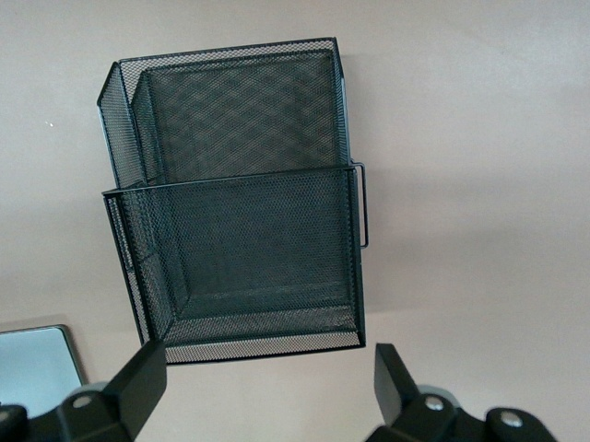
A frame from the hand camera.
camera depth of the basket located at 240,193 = 496 millimetres
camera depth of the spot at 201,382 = 583 millimetres
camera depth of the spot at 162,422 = 605 millimetres
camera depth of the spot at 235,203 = 499 millimetres
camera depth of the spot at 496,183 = 497 millimetres
